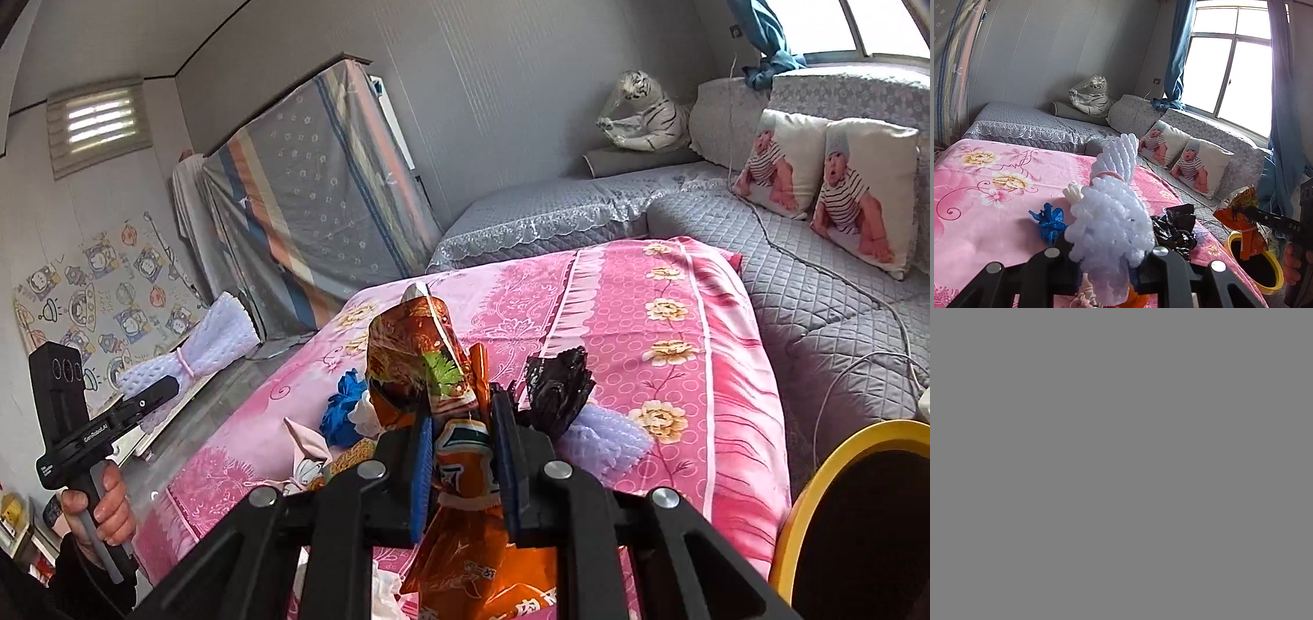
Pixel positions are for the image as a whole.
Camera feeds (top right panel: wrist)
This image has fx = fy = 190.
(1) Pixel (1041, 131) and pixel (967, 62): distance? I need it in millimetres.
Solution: roughly 1054 millimetres
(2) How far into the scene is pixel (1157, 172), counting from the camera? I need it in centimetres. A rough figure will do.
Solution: roughly 130 centimetres
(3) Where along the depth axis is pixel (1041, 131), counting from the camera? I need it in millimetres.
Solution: roughly 1349 millimetres
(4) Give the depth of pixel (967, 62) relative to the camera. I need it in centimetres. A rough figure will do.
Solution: roughly 117 centimetres
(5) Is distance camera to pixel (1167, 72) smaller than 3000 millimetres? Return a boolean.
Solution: true
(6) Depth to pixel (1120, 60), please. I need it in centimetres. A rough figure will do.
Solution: roughly 252 centimetres
